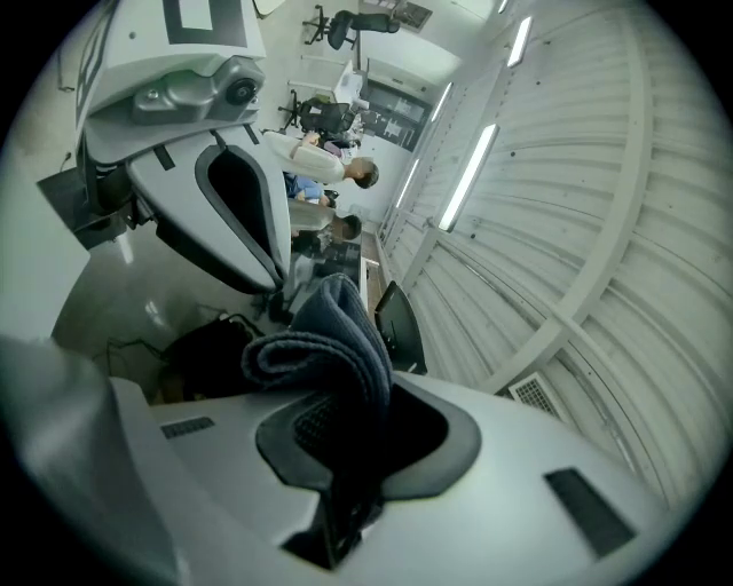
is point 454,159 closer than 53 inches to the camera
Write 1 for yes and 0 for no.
0

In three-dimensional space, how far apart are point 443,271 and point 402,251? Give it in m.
1.737 metres.

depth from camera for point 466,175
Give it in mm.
1345 millimetres.

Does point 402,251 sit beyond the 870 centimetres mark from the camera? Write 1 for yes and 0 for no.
0

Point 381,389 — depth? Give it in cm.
7.7 centimetres.

